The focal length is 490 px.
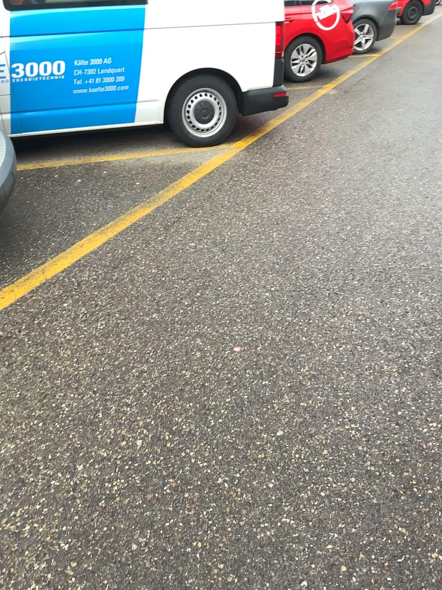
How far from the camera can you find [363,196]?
3715 millimetres

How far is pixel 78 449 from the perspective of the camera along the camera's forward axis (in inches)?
70.4

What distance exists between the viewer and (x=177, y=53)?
4289mm

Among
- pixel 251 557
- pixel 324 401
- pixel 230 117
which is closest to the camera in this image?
pixel 251 557

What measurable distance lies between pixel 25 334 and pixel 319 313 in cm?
145

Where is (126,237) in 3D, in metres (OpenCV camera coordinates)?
(-0.62, -0.34, 3.24)

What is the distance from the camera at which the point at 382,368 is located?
213 cm

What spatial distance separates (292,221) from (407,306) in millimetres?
1150

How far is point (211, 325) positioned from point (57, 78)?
2868 mm

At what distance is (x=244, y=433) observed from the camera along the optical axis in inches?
72.6

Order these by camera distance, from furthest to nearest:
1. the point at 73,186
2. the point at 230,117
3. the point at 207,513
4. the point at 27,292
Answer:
1. the point at 230,117
2. the point at 73,186
3. the point at 27,292
4. the point at 207,513

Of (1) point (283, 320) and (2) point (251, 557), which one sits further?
(1) point (283, 320)

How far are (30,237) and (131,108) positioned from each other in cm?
177

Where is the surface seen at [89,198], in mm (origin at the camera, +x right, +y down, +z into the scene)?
(-1006, -698, 3781)

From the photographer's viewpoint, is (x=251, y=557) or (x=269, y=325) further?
(x=269, y=325)

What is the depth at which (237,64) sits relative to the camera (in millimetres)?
4535

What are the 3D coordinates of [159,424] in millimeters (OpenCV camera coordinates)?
(-236, 523, 1890)

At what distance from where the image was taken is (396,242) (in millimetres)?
3109

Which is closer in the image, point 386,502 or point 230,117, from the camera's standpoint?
point 386,502

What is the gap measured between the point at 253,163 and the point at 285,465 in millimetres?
3183

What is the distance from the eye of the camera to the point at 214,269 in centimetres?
287

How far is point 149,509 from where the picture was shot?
5.20ft

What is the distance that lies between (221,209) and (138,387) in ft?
6.09
